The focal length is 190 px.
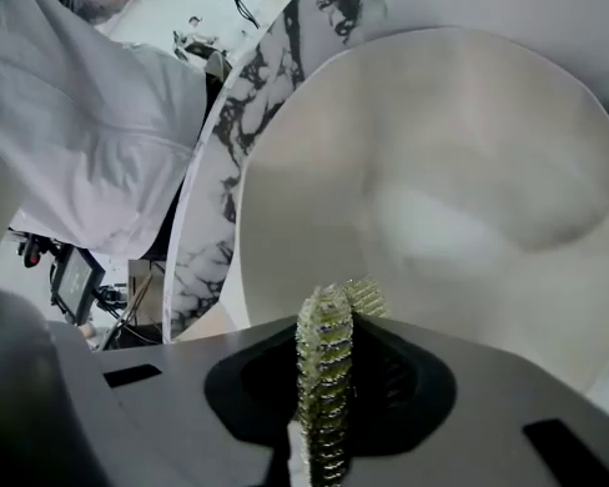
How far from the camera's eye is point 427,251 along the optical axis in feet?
0.538

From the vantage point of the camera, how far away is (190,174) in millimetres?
134

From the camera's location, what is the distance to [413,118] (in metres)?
0.141

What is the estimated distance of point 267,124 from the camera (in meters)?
0.148

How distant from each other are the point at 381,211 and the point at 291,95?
0.475ft

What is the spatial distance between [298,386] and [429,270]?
155mm

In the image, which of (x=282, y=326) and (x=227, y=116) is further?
(x=227, y=116)

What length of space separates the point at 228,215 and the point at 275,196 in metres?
0.044

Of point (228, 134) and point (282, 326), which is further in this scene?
point (228, 134)

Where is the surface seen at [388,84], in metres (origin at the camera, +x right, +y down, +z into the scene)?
(0.077, -0.153, 0.133)

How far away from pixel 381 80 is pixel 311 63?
7.3 cm

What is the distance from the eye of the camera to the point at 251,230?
0.144 meters

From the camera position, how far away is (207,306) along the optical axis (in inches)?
7.26

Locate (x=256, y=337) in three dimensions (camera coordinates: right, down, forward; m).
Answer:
(-0.023, 0.044, 0.085)

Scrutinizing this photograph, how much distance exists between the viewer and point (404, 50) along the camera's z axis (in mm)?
105

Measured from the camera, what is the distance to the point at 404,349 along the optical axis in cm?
6.8

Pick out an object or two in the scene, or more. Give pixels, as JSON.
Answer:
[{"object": "yellow-green mesh scrubber", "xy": [325, 392]}]
